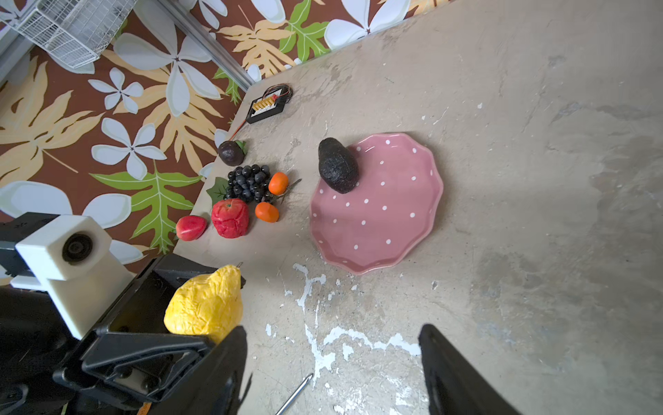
### Suppose a coordinate system puts the dark bumpy plastic avocado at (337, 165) at a lower x than the yellow plastic lemon. Toward which image side, right or left, does x increase?
left

### If you swept your eyes down from the top edge of the picture, which of the yellow plastic lemon or the dark bumpy plastic avocado would you come to first?
the dark bumpy plastic avocado

### If the picture were flipped upside down, would the dark bumpy plastic avocado be above the yellow plastic lemon?
no

### From the camera's view, can you rule out the yellow plastic lemon being to the right of the dark bumpy plastic avocado?
yes

### If the camera moved only as far as the dark bumpy plastic avocado is away, would it still fall short of the yellow plastic lemon?
no

